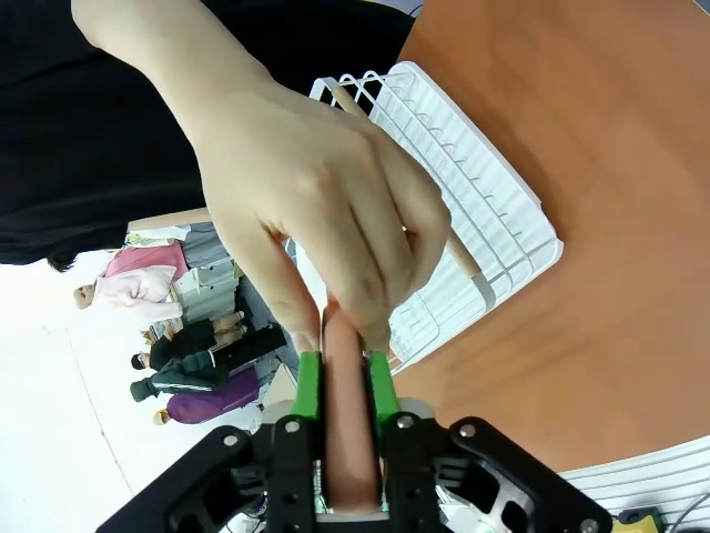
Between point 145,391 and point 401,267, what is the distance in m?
3.703

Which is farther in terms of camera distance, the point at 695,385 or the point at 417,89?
the point at 417,89

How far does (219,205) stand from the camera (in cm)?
19.2

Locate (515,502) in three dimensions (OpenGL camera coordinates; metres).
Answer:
(0.039, -0.055, -0.082)

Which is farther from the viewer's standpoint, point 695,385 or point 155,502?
point 695,385

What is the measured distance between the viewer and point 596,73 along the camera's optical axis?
11.37 inches

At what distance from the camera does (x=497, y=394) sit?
56.6 centimetres

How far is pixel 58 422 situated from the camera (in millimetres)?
3198

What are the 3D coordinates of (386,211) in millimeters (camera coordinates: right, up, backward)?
(14, 30, -187)

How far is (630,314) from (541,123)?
0.217 meters

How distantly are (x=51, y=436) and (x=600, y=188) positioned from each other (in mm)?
4721

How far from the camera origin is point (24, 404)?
10.067 feet

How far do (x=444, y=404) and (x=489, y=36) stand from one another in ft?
1.953

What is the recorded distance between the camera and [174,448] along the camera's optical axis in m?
3.742

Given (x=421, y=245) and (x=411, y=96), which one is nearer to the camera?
(x=421, y=245)

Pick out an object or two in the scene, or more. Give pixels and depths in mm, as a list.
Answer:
- pink handle [348, 445]: 109 mm

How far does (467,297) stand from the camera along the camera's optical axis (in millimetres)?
547

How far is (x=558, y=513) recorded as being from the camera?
0.224 ft
